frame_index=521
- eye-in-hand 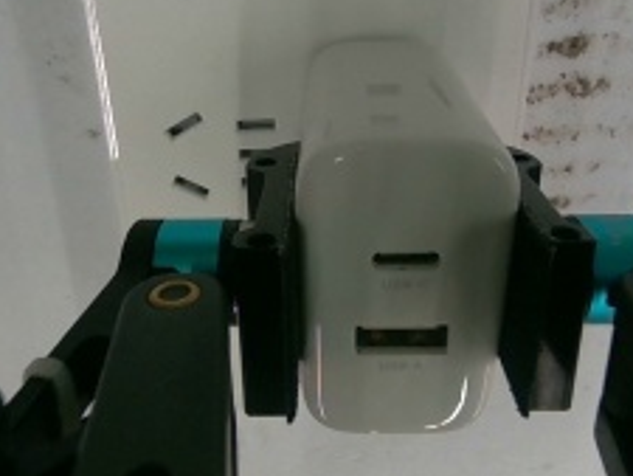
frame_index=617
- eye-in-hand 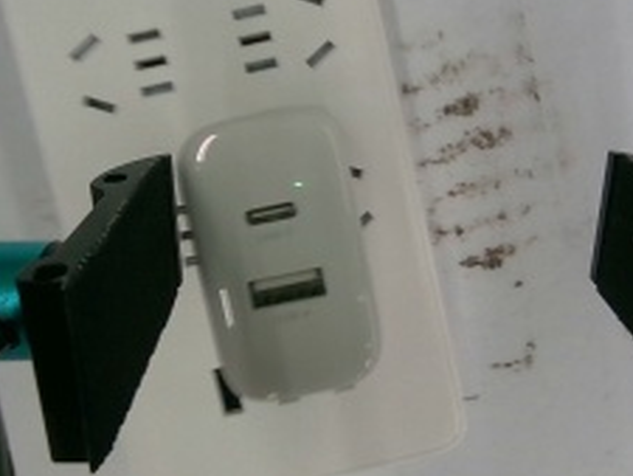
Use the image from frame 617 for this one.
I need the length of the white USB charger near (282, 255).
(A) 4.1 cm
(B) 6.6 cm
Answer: (B)
